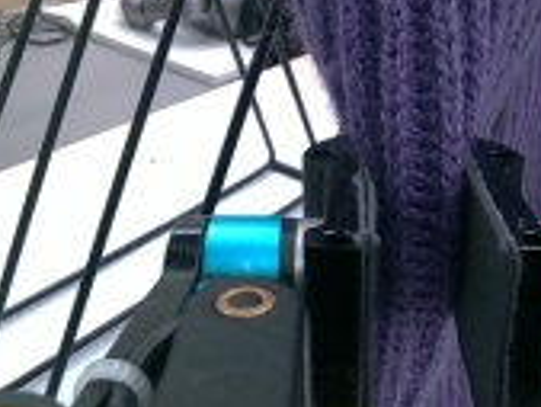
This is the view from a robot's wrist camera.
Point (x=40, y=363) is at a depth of 24.6 centimetres.
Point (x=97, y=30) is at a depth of 243.6 centimetres.
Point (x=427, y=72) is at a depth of 9.0 centimetres.
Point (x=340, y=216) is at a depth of 8.5 centimetres.
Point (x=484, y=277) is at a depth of 8.2 centimetres.
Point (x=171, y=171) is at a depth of 36.2 centimetres.
